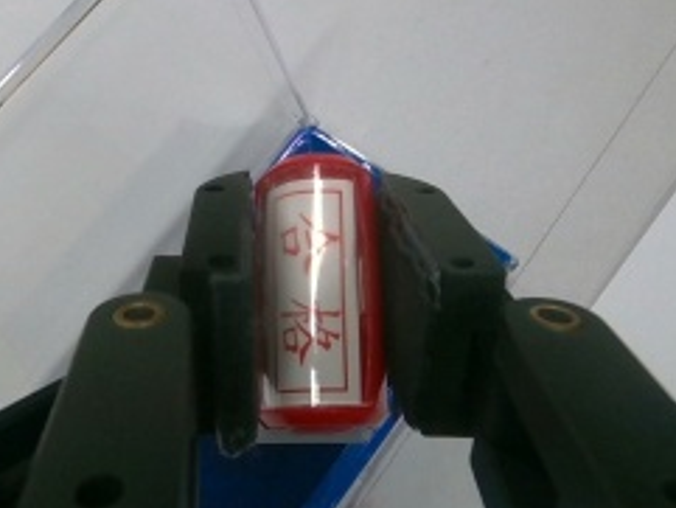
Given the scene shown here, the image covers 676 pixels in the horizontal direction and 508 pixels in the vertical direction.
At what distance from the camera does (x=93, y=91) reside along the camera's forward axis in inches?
9.03

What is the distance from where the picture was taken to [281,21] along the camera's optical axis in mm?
242

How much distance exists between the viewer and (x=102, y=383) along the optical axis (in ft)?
0.210

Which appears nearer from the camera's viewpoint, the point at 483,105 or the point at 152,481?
the point at 152,481

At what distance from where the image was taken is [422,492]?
192mm

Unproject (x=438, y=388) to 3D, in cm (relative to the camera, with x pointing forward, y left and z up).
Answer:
(8.9, -1.4, -2.0)

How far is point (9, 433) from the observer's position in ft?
0.226

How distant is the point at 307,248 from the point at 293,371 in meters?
0.021

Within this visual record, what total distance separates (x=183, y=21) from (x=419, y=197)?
175 millimetres

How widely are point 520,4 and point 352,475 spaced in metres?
0.189

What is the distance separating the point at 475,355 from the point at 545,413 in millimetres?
20

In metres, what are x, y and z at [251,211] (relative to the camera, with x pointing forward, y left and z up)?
(0.103, 0.015, 0.007)

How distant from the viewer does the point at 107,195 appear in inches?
8.53

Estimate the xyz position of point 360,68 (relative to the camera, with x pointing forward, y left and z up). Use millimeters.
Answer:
(237, -8, 70)

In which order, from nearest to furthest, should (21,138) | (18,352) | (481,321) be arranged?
(481,321) → (18,352) → (21,138)

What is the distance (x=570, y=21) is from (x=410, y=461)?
0.578ft

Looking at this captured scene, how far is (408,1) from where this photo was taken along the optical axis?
24.7 cm

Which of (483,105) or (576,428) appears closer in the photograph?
(576,428)

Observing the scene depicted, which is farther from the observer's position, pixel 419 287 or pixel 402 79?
pixel 402 79

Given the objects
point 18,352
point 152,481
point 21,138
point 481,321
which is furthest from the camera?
point 21,138

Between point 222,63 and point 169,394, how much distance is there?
196 millimetres

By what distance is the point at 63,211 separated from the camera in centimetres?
21.4

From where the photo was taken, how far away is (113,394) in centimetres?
6.2
